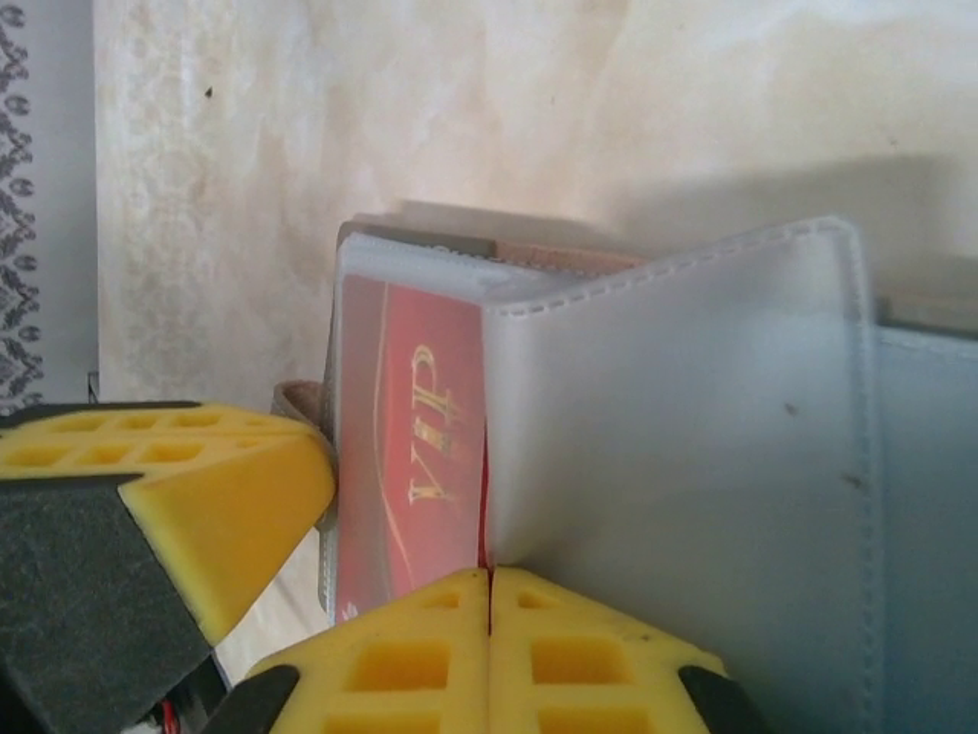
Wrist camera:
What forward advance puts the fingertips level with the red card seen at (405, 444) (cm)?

3.3 centimetres

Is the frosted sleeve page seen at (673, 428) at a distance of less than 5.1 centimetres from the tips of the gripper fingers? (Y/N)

Y

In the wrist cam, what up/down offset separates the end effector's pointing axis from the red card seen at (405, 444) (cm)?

0.8 centimetres up

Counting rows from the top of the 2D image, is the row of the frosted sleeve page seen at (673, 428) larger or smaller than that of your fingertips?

smaller

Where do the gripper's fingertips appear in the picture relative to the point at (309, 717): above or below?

above

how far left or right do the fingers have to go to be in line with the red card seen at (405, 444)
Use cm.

1.7 centimetres left

